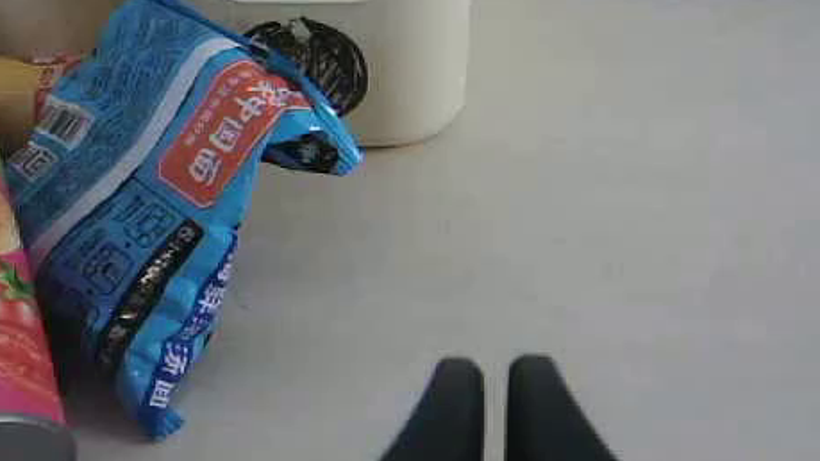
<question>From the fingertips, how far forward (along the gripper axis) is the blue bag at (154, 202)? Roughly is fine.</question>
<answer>21 centimeters</answer>
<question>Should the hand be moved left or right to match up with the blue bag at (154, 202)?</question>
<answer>Left</answer>
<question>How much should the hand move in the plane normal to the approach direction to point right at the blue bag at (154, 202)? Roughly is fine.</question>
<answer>13 centimeters left; 5 centimeters down</answer>
